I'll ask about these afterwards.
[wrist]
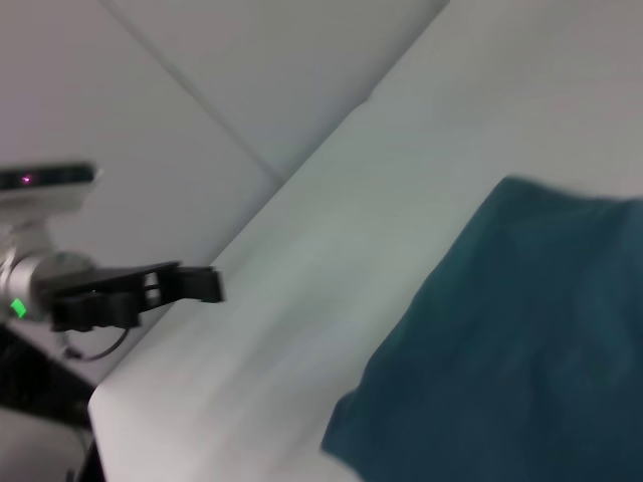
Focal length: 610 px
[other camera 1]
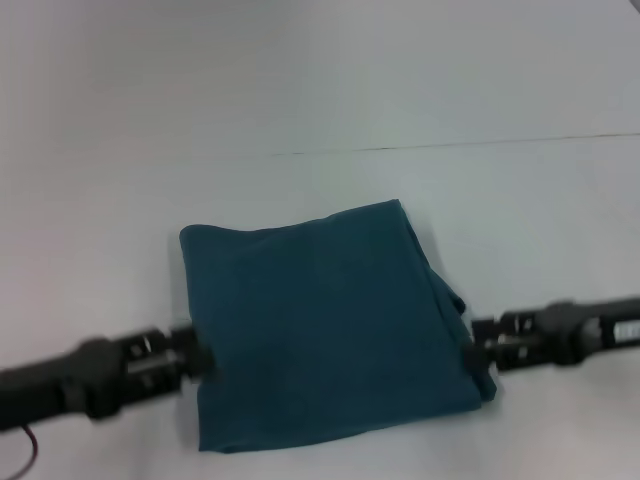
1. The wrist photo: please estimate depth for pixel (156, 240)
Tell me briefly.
About 83.9 cm.
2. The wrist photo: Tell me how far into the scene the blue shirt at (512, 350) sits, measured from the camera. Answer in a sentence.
The camera is 38.8 cm from the blue shirt at (512, 350).
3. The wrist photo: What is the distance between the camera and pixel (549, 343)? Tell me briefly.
About 37.3 cm.
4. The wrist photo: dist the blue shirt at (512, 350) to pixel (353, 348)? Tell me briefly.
Just about 15.0 cm.
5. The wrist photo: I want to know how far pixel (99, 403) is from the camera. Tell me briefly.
Looks like 78.6 cm.
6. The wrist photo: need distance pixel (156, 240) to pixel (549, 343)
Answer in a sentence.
It comes to 59.9 cm.
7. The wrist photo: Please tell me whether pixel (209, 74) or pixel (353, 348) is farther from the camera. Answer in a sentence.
Pixel (209, 74) lies farther out.
